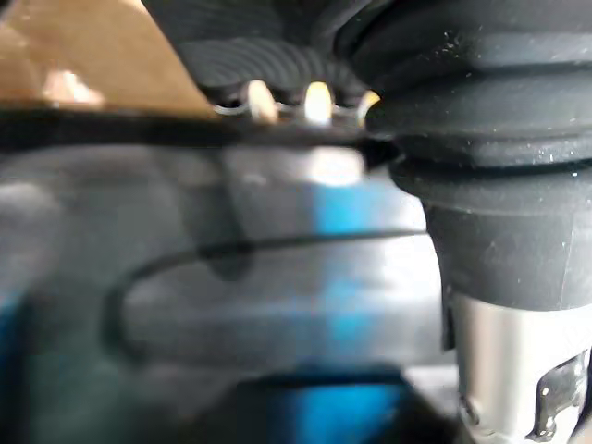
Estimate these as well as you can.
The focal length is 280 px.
> Range to the spot at pixel 177,186?
about 14.6 cm
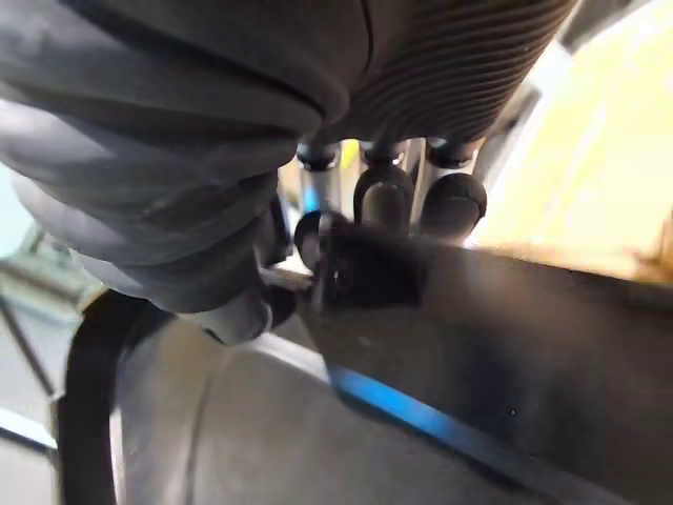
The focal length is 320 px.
> Range to the spot at pixel 220,469?
about 12.7 cm
